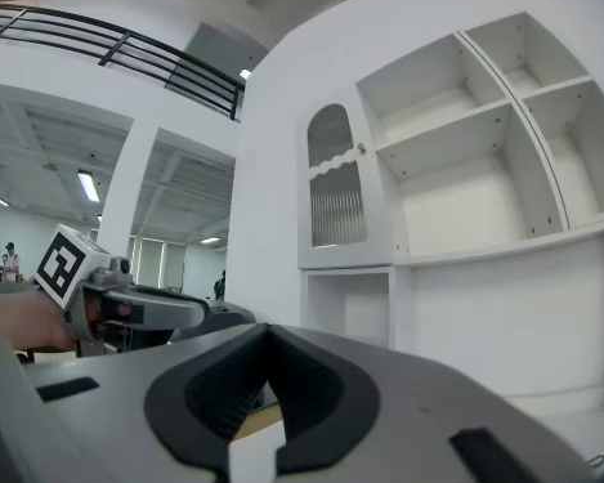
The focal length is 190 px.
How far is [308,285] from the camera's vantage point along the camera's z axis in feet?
2.10

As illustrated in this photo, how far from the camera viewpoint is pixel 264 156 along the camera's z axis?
4.501 feet

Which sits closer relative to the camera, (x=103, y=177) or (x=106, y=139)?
(x=106, y=139)

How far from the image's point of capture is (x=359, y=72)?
0.85 m

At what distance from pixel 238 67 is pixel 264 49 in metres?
0.71

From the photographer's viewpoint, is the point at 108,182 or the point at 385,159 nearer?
the point at 385,159

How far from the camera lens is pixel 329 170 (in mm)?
622

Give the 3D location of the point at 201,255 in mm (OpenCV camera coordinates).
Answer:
(-3379, 526, 5986)

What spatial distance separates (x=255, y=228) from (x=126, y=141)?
122.4cm

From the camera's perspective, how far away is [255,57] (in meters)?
2.84

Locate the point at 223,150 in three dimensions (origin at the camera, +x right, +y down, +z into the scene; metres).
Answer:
(-0.744, -0.892, 1.647)

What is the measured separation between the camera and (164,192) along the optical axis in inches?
106.83

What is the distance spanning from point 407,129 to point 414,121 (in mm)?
43

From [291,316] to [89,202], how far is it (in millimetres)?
4560

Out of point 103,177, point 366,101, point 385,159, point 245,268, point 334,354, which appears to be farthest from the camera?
point 103,177

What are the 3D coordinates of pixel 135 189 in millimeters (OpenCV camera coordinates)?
(-1175, -358, 1038)

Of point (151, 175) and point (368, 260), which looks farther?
point (151, 175)

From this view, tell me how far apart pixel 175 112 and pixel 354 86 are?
1.60m

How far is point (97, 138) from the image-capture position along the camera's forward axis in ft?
4.16

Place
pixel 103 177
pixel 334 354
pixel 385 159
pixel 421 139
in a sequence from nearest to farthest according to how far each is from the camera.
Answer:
pixel 334 354 < pixel 421 139 < pixel 385 159 < pixel 103 177

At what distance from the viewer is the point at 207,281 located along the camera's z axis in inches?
235.12

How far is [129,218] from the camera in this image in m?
1.00

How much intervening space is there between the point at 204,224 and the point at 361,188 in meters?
4.86
